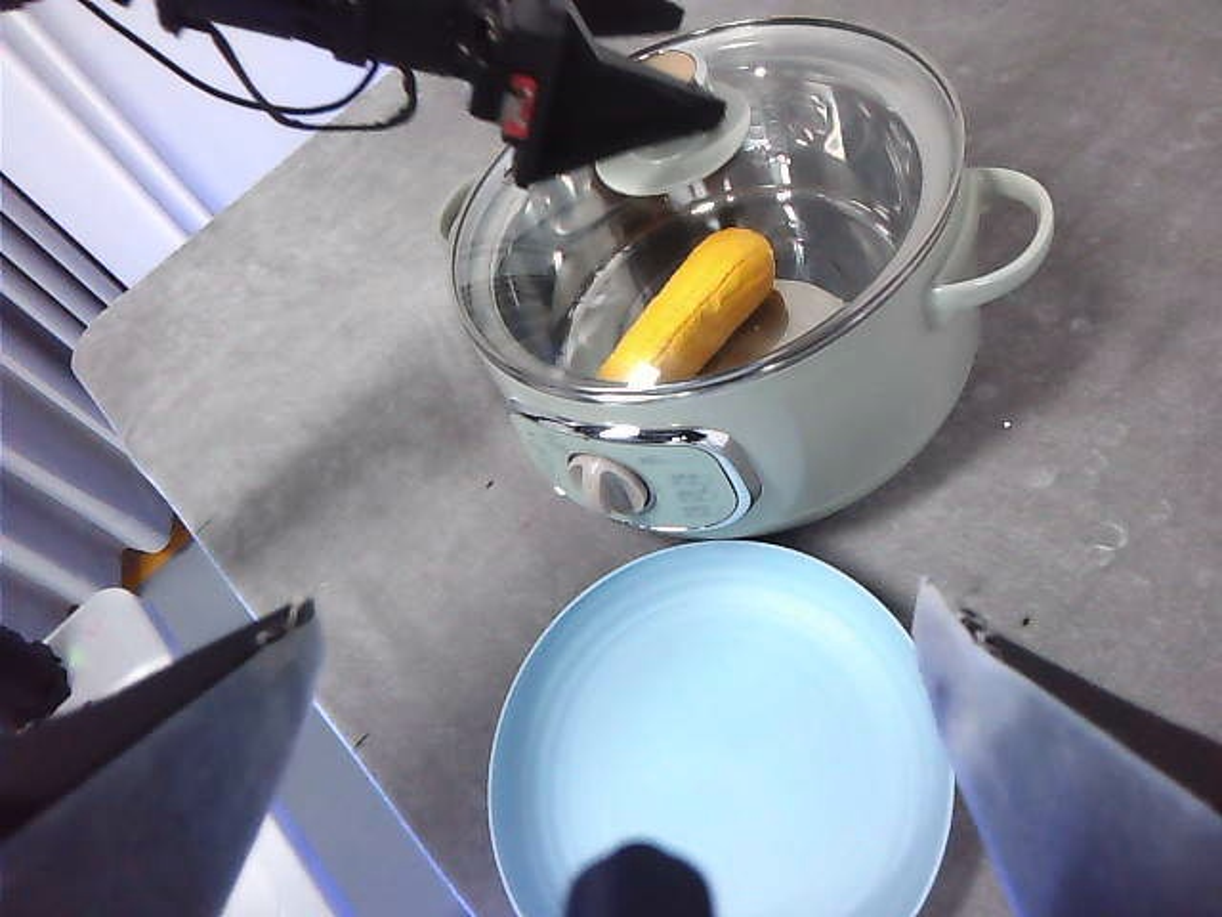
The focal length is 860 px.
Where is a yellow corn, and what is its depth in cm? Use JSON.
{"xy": [694, 306], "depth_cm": 42.9}
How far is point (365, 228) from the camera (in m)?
0.722
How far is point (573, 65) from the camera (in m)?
0.342
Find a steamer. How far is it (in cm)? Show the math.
Pixel: (858, 421)
Endpoints: (525, 445), (961, 114)
Apparent span = √((961 − 525)² + (445 − 114)²) = 547 px
Actual span ≈ 23.5 cm
Distance = focal length × actual span / apparent span = 860 × 23.5 / 547 = 36.9 cm
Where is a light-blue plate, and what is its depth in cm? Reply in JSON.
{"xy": [716, 726], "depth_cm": 39.2}
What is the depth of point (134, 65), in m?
1.240
